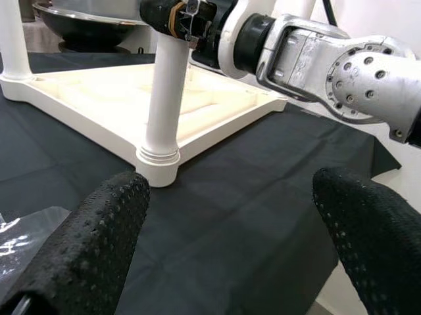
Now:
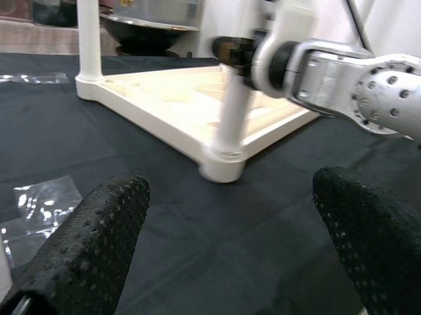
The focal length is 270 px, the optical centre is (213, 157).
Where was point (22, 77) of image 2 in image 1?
out of view
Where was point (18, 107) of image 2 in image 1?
out of view
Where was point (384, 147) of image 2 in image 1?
[332, 139]
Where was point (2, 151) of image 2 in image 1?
out of view
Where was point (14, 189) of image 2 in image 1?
out of view
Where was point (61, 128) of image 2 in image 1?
out of view
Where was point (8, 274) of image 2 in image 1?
out of view
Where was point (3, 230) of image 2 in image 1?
out of view
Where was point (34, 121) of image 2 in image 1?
out of view
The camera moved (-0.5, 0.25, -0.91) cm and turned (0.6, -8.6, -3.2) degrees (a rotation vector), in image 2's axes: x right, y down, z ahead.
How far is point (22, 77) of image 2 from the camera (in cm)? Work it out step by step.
Match in image 1: out of view, so can't triangulate
Depth by eye ≈ 50.8 cm
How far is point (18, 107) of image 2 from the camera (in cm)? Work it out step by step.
Match in image 1: out of view, so can't triangulate
Depth by eye ≈ 40.6 cm
